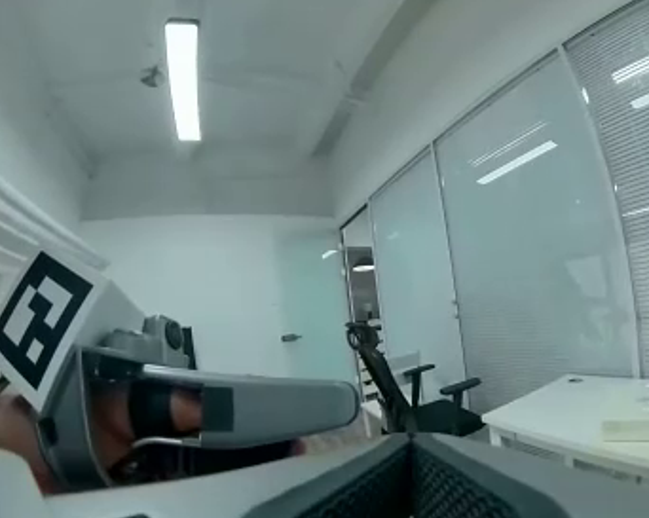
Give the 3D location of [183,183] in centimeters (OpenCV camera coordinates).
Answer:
(-157.8, -82.7, 320.1)

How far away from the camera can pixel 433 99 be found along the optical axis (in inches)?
72.05

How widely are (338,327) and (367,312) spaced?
36.8cm

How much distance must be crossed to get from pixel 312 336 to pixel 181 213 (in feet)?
6.288

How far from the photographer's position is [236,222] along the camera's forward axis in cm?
323.7

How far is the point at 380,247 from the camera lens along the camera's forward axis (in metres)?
2.581

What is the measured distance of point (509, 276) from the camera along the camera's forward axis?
126.5 cm

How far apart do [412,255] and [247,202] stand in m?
2.050

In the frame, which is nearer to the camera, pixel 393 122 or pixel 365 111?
pixel 393 122

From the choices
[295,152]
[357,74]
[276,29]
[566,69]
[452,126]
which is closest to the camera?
[566,69]

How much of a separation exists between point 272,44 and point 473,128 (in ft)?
5.865

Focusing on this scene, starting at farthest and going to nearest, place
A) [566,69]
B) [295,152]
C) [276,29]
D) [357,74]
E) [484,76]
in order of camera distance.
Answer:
[295,152], [357,74], [276,29], [484,76], [566,69]

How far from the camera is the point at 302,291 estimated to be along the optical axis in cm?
322.3

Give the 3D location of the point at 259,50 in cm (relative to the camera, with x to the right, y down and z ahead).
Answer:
(-63.3, -171.0, 221.4)

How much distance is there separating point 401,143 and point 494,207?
111.9 cm

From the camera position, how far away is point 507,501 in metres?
0.049

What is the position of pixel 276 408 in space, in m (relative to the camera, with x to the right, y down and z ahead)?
(-0.022, 0.061, 0.113)

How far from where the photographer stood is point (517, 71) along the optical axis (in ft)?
3.749

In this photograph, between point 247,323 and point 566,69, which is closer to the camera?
point 566,69

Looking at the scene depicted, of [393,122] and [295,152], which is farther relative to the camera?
[295,152]

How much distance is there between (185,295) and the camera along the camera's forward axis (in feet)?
9.624

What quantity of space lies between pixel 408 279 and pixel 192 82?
205.4 cm

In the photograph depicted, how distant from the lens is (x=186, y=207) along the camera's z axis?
124.01 inches
